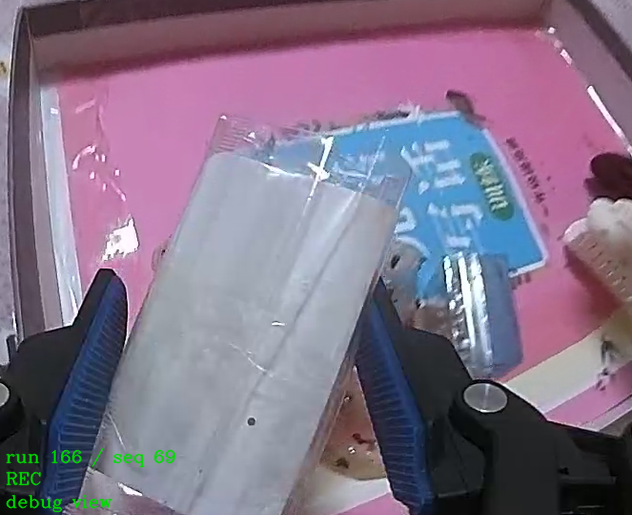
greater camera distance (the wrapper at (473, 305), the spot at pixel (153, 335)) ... wrapper at (473, 305)
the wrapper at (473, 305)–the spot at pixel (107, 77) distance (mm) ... 182
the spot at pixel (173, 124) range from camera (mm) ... 238
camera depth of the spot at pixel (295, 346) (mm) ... 102
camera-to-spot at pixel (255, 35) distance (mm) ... 263
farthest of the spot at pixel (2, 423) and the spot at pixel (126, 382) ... spot at pixel (126, 382)
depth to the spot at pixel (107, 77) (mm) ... 242
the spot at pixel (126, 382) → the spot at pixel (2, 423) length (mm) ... 32
